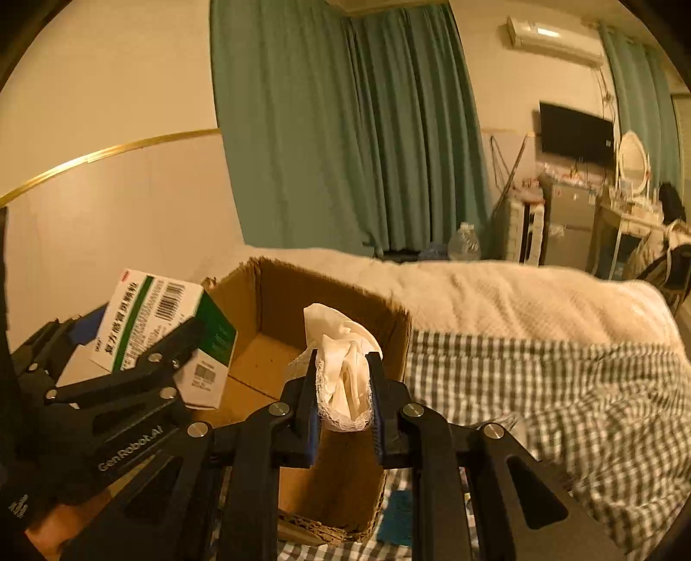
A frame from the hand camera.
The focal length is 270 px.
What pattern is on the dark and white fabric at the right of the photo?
A small checked pattern

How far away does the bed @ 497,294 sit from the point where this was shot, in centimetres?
About 46 cm.

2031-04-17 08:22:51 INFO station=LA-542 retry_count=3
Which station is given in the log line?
LA-542

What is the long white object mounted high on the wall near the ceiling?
It is an air conditioner.

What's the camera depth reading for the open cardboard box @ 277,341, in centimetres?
About 42 cm.

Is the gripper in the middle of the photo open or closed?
It is closed on a crumpled, whitish piece of soft material.

